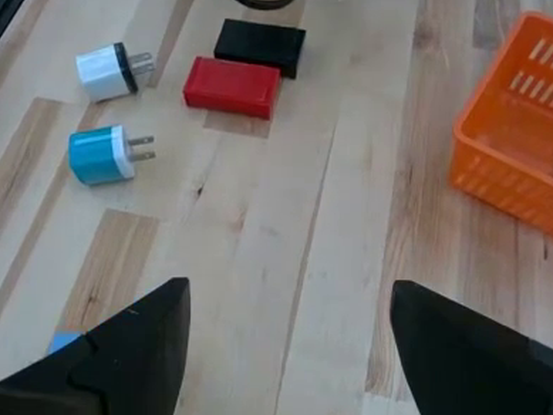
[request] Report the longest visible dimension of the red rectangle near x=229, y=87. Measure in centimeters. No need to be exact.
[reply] My estimate is 6cm.
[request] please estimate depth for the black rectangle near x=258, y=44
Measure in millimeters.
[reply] 335mm from the camera.
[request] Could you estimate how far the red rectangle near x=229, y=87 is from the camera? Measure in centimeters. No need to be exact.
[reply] Looks like 32cm.
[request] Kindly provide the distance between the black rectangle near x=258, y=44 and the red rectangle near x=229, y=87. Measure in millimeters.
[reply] I'd say 45mm.
